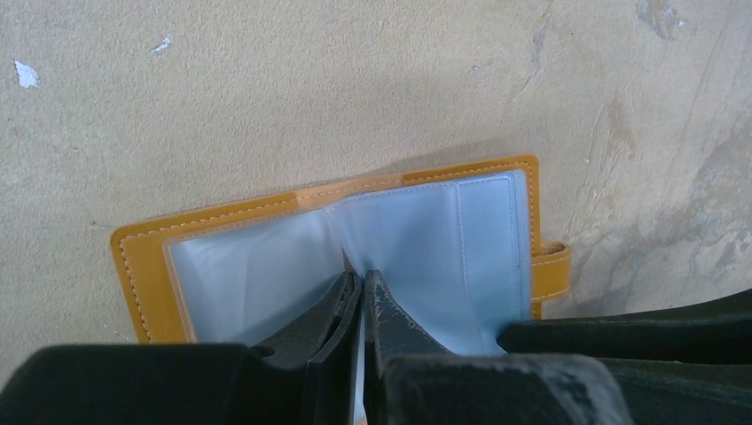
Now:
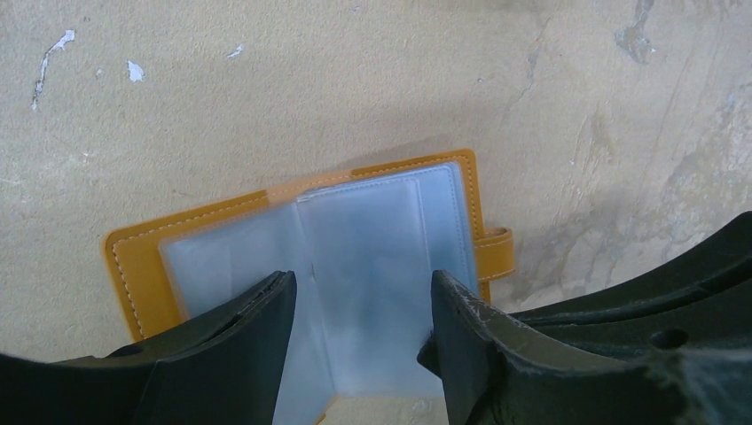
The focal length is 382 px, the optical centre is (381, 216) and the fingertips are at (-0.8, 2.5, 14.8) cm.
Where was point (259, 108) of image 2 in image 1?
[198, 115]
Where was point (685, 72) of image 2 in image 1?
[718, 47]
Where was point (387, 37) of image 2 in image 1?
[358, 19]
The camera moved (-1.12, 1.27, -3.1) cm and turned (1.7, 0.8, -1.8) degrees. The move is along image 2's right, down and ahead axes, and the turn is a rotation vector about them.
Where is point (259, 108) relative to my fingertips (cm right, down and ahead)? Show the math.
In image 1: (198, 115)
Lens distortion: small
Without the rotation = (198, 115) rotated by (-1.7, -0.8, 1.8) degrees = (196, 121)
Shift in x = 196 - 259 = -63 px
Pixels from centre = 196 - 381 = -185 px
Depth = (focal length * move right - pixels from centre * move ahead) / shift = (382 * (-1.12) - (-185) * (-3.1)) / (-63) = (-427.84 - 573.5) / (-63) = -1001.34 / (-63) = 15.9 cm
Right of the camera = (x - centre x) * depth / focal length = (259 - 381) * 15.9 / 382 = -5.1 cm
Down from the camera = (y - centre y) * depth / focal length = (108 - 216) * 15.9 / 382 = -4.5 cm
Offset = (right, down, depth) - fingertips = (-5.1, -4.5, 15.9) - (-0.8, 2.5, 14.8) = (-4.3, -7.0, 1.1) cm
Between the fingers? no
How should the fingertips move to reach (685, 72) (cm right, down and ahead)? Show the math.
In image 1: (718, 47)
Lens distortion: small
Without the rotation = (718, 47) rotated by (-1.7, -0.8, 1.8) degrees = (709, 73)
Shift in x = 709 - 685 = 24 px
Pixels from centre = 709 - 381 = 328 px
Depth = (focal length * move right - pixels from centre * move ahead) / shift = (382 * (-1.12) - 328 * (-3.1)) / 24 = (-427.84 - (-1016.8)) / 24 = 588.96 / 24 = 24.5 cm
Right of the camera ~ 19.8 cm
Down from the camera ~ -9.4 cm
Offset = (right, down, depth) - fingertips = (19.8, -9.4, 24.5) - (-0.8, 2.5, 14.8) = (20.6, -11.9, 9.7) cm
Between the fingers? no
